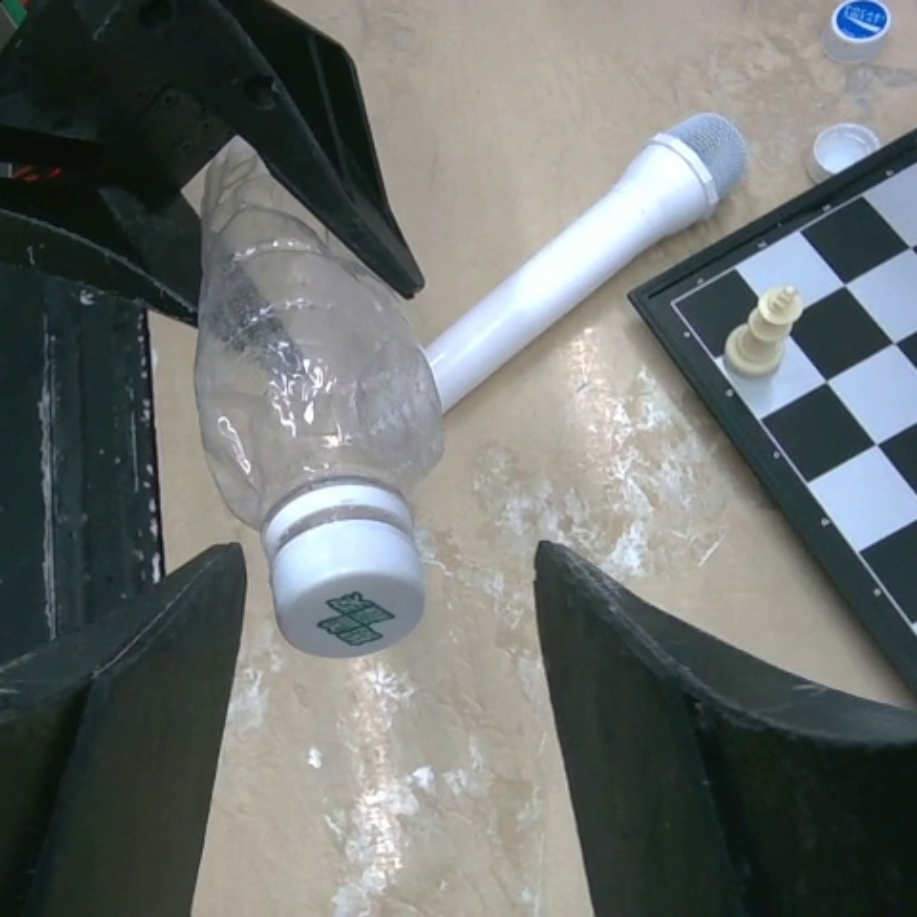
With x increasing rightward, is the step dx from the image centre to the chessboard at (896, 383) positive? yes
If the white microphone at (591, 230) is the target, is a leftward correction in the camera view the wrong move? yes
